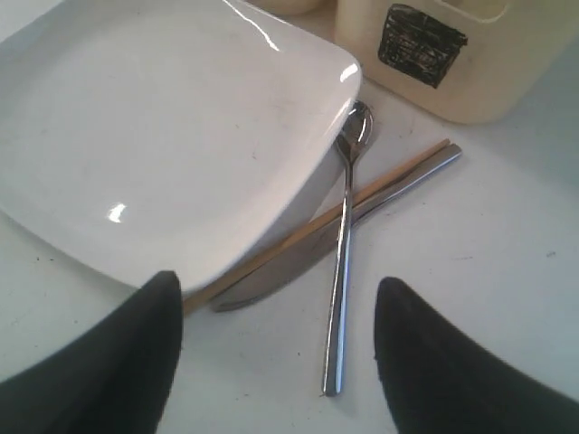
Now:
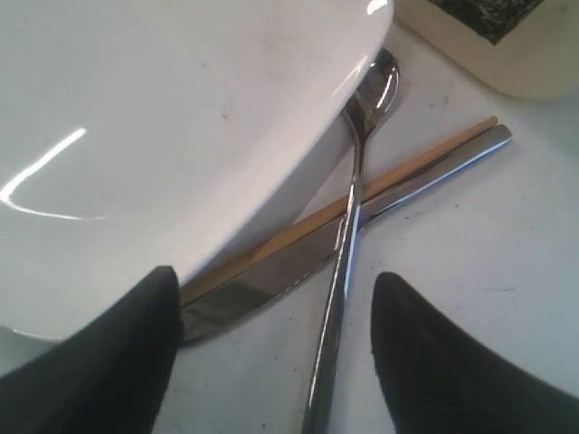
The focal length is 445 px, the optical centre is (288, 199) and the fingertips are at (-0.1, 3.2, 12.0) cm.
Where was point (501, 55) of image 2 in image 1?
[443, 95]
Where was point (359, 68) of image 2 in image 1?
[340, 116]
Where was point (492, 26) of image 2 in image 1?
[431, 77]
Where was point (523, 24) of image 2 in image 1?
[449, 73]
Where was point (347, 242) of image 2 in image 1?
[345, 234]
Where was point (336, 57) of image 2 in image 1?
[324, 110]
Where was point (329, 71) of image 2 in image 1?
[321, 120]
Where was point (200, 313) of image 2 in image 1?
[249, 284]
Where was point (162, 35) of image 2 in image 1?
[207, 108]
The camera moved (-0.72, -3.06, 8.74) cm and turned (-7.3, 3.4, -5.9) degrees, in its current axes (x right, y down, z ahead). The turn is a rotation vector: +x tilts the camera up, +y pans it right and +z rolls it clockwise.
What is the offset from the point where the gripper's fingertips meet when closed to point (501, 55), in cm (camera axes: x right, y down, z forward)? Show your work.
Same point in image 1: (443, 95)
Lens distortion: small
Without the rotation = (443, 95) rotated by (7.3, -3.4, 5.9) degrees = (432, 52)
Shift in x = 432 - 501 = -69 px
Pixels from centre = 432 - 288 = 144 px
Depth = (focal length × move right - pixels from centre × move ahead) / shift = (445 × (-0.72) - 144 × 8.74) / (-69) = (-320.4 - 1258.56) / (-69) = -1578.96 / (-69) = 22.9 cm
Right of the camera ≈ 10.8 cm
Down from the camera ≈ -7.3 cm
Offset = (right, down, depth) - fingertips = (10.8, -7.3, 22.9) - (-0.1, 3.2, 12.0) = (10.9, -10.5, 10.9) cm
Would the fingertips close on that exact spot? no
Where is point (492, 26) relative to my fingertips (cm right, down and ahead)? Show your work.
Same point in image 1: (431, 77)
Lens distortion: small
Without the rotation = (431, 77) rotated by (7.3, -3.4, 5.9) degrees = (423, 31)
Shift in x = 423 - 492 = -69 px
Pixels from centre = 423 - 288 = 135 px
Depth = (focal length × move right - pixels from centre × move ahead) / shift = (445 × (-0.72) - 135 × 8.74) / (-69) = (-320.4 - 1179.9) / (-69) = -1500.3 / (-69) = 21.7 cm
Right of the camera ≈ 9.8 cm
Down from the camera ≈ -8.3 cm
Offset = (right, down, depth) - fingertips = (9.8, -8.3, 21.7) - (-0.1, 3.2, 12.0) = (9.9, -11.5, 9.7) cm
Would the fingertips close on that exact spot? no
